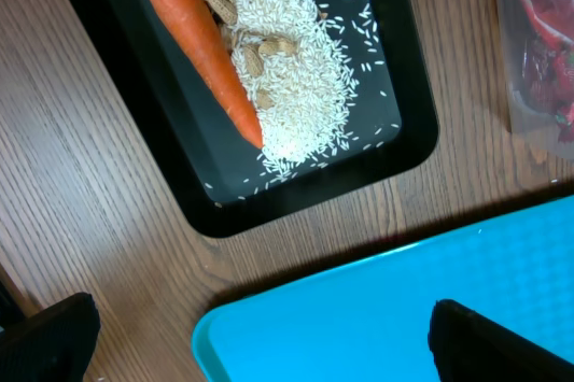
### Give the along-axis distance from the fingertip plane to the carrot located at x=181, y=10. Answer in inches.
6.7 in

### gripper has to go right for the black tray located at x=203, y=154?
nope

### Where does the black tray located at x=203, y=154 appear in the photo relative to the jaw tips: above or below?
above

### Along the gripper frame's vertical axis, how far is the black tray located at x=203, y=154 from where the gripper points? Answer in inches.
1.0 in down

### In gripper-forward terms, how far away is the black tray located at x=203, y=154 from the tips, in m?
0.190 m

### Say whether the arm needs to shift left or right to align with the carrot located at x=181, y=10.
left

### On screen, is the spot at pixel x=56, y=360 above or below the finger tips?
below

